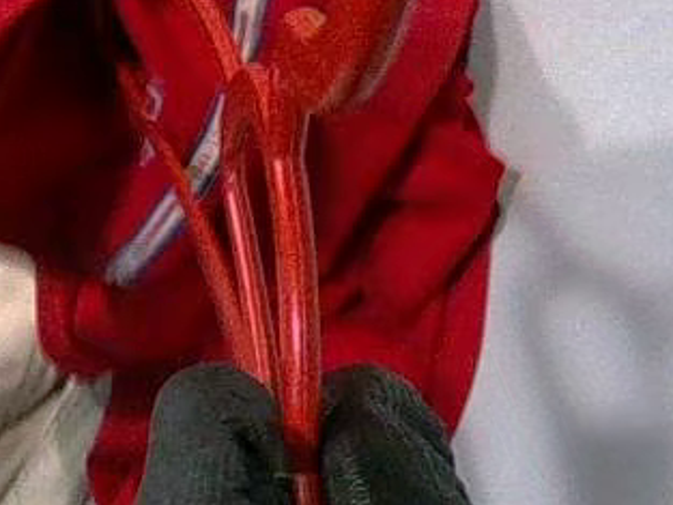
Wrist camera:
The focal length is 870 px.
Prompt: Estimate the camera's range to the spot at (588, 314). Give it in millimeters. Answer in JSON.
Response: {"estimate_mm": 230}

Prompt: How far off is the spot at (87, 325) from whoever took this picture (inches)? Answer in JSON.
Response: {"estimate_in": 10.4}

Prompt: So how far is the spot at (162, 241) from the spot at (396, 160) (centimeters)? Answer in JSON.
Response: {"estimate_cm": 7.9}

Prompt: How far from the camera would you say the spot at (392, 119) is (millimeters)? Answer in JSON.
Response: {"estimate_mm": 272}

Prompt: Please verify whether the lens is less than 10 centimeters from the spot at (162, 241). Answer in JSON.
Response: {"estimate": false}

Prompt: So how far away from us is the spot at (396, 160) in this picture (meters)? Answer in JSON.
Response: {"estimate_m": 0.270}

